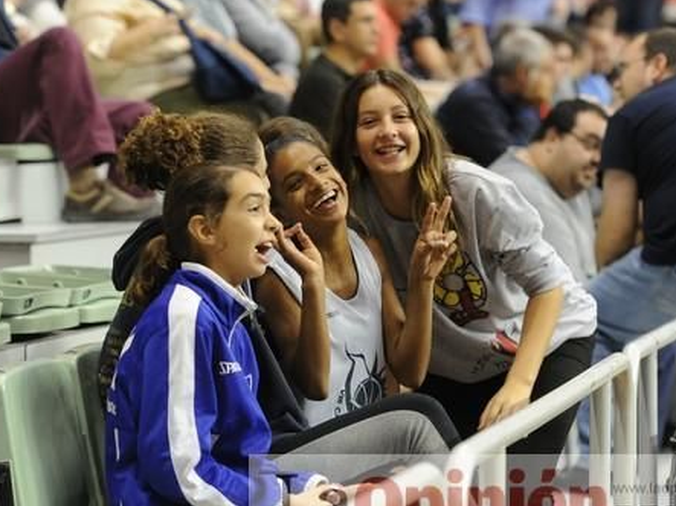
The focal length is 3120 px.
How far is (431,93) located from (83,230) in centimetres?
511

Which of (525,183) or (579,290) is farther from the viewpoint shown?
(525,183)

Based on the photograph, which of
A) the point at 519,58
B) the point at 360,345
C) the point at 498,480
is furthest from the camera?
the point at 519,58

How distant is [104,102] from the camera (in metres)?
10.2

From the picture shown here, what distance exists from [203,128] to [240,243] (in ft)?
1.50

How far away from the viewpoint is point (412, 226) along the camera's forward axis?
656 cm

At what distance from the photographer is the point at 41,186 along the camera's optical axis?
9902 mm

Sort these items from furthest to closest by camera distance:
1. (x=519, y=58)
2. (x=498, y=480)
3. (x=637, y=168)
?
(x=519, y=58), (x=637, y=168), (x=498, y=480)

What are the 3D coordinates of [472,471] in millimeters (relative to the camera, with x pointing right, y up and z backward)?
(194, -317, -4515)

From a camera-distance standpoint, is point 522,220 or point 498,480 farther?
point 522,220

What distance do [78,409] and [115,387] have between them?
2.80 ft

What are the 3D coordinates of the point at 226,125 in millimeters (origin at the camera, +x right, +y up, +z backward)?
(-198, 226, -5545)

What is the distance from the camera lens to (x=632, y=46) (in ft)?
31.8

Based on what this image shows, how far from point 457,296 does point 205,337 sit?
182 centimetres

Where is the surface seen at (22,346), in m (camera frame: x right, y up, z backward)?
(-0.68, -0.20, -6.68)

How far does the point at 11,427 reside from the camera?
17.4 ft

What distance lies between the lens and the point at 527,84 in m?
11.5

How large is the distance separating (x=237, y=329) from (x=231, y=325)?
6 cm

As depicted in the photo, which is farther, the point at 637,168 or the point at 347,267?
the point at 637,168

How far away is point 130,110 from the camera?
1017 centimetres

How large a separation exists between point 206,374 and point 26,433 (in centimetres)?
66

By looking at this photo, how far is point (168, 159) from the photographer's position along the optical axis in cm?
558

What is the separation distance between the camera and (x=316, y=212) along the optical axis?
6.02 metres
